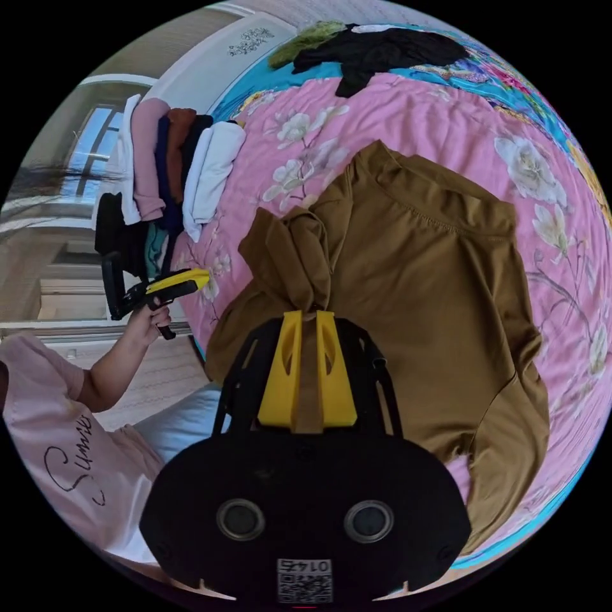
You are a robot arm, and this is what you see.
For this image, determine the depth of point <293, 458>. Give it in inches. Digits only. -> 1.7
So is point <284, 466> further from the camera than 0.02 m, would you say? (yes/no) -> Yes.
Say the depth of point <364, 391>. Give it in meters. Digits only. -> 0.068
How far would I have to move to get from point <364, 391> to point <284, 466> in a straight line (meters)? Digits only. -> 0.043
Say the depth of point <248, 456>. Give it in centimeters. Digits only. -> 4.2
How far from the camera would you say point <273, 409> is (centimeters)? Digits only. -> 6.3
